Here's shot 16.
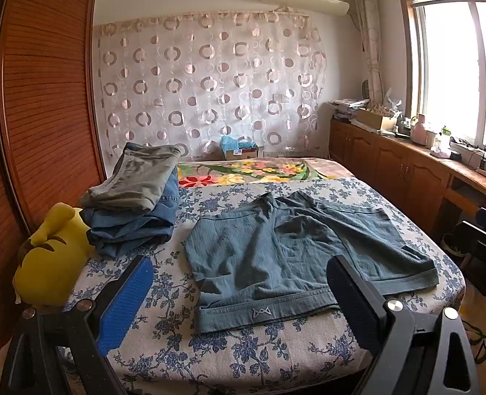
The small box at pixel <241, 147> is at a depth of 2.2 m.
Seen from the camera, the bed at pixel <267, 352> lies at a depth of 0.2 m.
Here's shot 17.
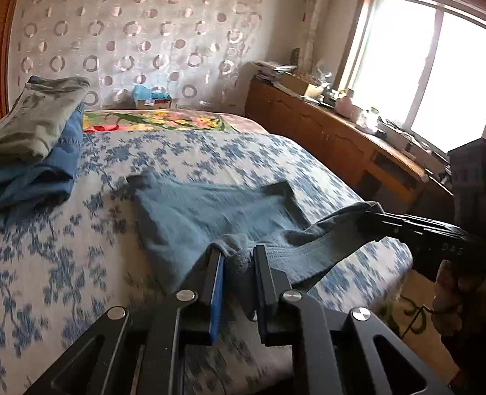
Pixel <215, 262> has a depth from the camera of 0.1 m.
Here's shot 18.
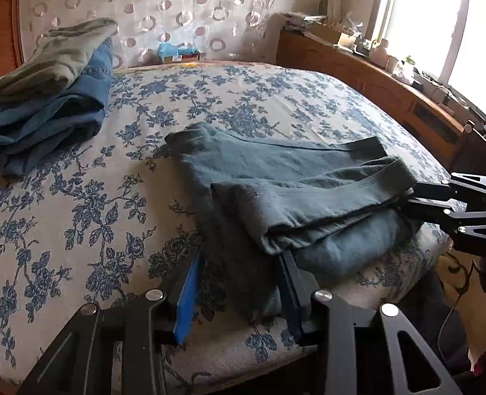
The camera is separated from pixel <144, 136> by 0.2 m.
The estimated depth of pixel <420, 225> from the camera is 0.2 m.
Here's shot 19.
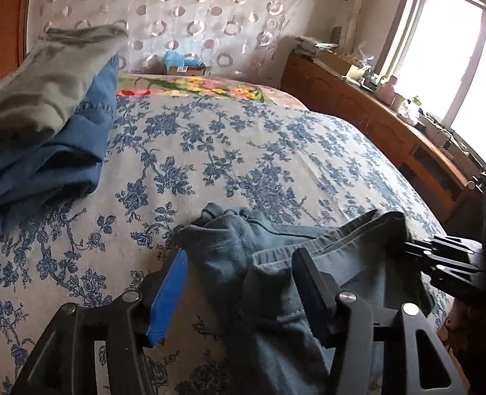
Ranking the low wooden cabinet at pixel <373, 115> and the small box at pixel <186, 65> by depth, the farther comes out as the small box.
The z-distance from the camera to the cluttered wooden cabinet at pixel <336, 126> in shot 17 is 1.5 m.
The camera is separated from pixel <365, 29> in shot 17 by 1.4 m.
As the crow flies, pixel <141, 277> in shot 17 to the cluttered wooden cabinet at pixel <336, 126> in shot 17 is 1.6 m.
